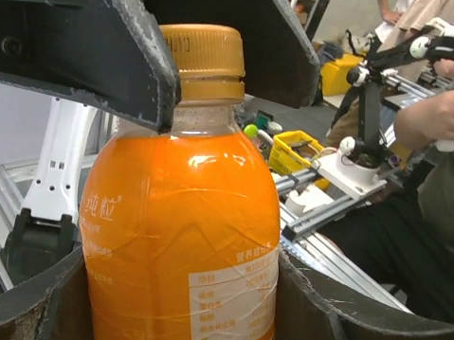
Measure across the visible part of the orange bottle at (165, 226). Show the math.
True size ≈ 5.7 cm
Opposite edges: (80, 226), (279, 226)
Apparent size = 279 - 80 = 199 px
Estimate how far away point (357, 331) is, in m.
0.07
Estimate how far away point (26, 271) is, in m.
0.42
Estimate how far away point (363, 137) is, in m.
0.88
